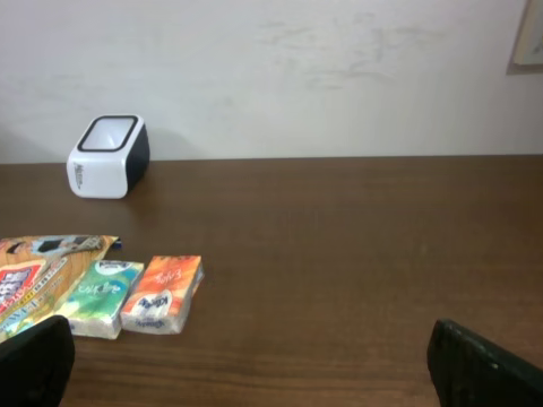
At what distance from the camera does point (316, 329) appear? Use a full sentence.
Point (316, 329) lies at roughly 308 mm from the camera.
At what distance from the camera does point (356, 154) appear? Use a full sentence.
Point (356, 154) lies at roughly 639 mm from the camera.
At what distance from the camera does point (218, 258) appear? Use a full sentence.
Point (218, 258) lies at roughly 394 mm from the camera.
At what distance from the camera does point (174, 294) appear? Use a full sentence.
Point (174, 294) lies at roughly 304 mm from the camera.
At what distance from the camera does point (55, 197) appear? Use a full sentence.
Point (55, 197) lies at roughly 522 mm from the camera.
